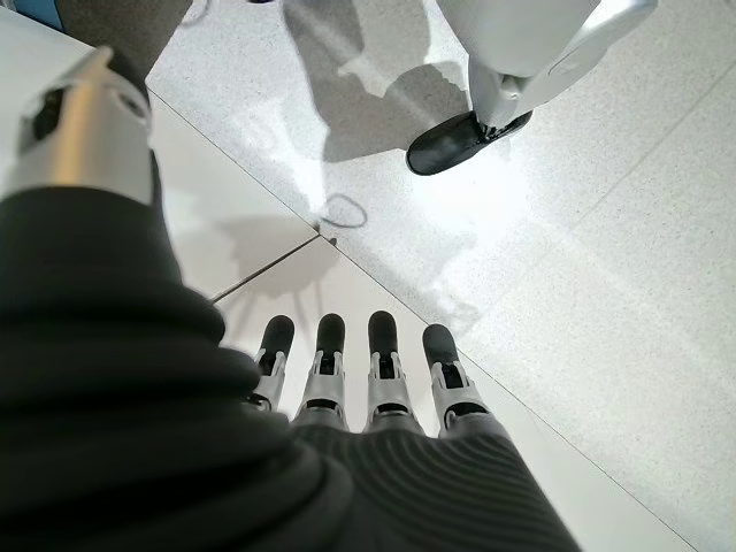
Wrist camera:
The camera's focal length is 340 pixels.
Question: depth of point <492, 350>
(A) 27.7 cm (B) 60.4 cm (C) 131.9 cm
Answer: (B) 60.4 cm

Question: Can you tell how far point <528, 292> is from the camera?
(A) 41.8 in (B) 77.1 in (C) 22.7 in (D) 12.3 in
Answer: (C) 22.7 in

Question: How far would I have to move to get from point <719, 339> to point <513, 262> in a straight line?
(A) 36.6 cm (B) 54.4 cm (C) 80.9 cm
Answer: (A) 36.6 cm

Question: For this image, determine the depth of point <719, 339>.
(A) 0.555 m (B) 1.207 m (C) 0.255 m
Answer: (A) 0.555 m

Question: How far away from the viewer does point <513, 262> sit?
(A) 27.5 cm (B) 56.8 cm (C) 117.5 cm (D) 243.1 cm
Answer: (B) 56.8 cm

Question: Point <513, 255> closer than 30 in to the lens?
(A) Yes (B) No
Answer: (A) Yes

